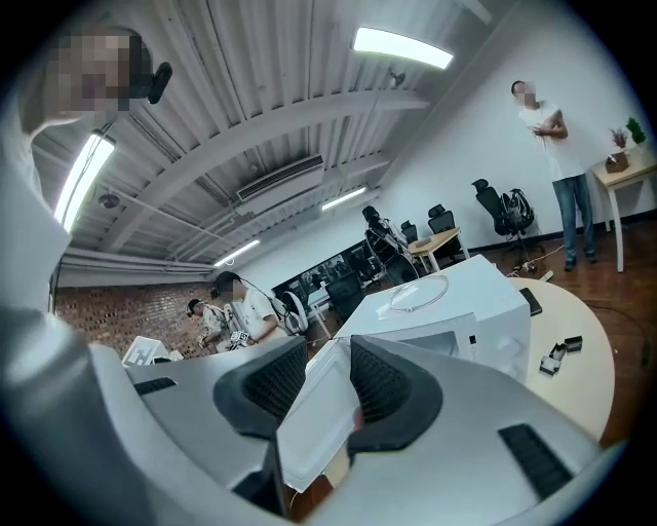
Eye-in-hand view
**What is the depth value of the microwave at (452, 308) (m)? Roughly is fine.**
~0.25 m

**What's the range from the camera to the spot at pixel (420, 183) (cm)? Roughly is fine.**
~274 cm

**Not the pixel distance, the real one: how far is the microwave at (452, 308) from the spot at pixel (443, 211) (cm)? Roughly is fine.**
~294 cm

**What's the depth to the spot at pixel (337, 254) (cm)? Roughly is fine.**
~435 cm

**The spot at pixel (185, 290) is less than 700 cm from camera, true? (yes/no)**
Yes

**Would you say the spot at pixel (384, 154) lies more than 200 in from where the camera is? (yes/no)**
No

